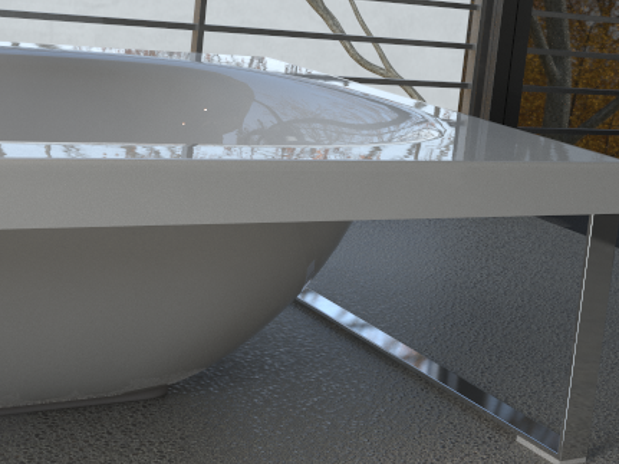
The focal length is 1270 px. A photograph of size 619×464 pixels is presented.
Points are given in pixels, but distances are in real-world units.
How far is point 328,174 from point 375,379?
2.56 feet

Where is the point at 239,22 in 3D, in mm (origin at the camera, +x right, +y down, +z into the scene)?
(-298, -889, 5428)

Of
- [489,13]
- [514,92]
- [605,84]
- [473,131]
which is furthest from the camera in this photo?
[489,13]

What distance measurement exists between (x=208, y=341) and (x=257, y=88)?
30.5 inches

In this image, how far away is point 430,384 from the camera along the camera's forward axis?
95.1 inches

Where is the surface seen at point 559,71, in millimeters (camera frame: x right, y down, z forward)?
(786, -506, 3946)

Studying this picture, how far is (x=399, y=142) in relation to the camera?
1.95m

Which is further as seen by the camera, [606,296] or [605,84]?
[605,84]

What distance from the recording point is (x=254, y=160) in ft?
5.51

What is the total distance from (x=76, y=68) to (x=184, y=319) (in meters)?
0.91

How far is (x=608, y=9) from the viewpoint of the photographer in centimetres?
373

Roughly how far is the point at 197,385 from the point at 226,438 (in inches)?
9.6

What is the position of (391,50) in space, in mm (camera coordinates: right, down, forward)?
(374, -835, 5851)

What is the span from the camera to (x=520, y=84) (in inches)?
162

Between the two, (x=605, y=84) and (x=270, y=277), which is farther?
(x=605, y=84)

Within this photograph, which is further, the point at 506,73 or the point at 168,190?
the point at 506,73

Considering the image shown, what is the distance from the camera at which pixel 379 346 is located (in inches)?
100

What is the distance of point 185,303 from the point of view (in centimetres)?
199

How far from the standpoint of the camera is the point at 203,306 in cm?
201

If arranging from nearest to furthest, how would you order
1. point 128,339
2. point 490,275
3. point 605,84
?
point 128,339, point 490,275, point 605,84

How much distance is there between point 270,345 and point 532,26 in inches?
75.3

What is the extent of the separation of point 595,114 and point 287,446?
2.06m

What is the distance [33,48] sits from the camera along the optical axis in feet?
9.01
